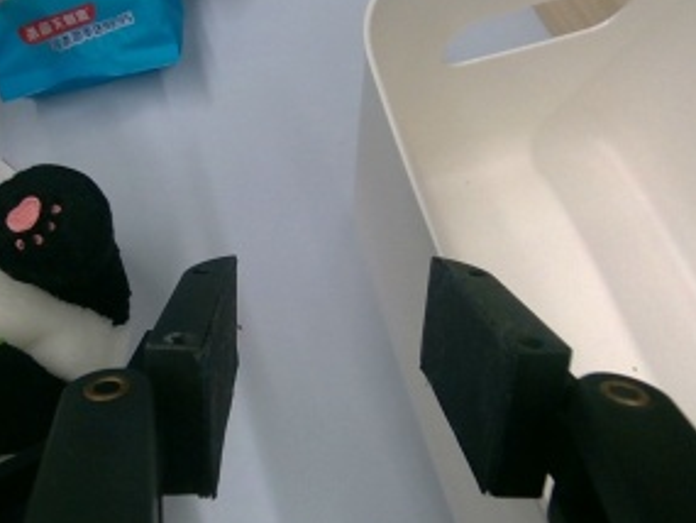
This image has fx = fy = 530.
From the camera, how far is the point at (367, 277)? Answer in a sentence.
The range from the camera to the point at (367, 277) is 29.6 cm.
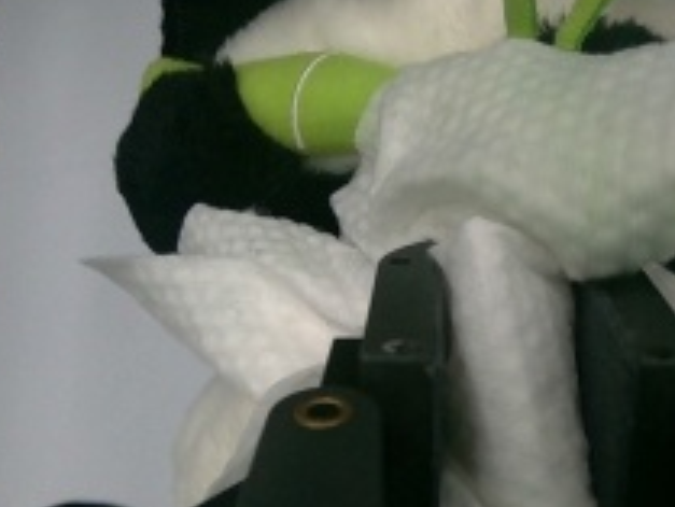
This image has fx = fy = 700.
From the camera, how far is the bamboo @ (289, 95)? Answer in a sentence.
The range from the camera to the bamboo @ (289, 95) is 13.2 cm.
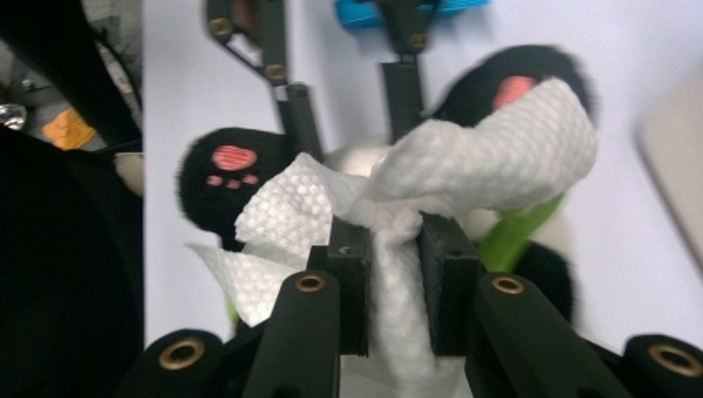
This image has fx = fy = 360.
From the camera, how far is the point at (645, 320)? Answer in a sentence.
The range from the camera to the point at (645, 320) is 20.5 cm.
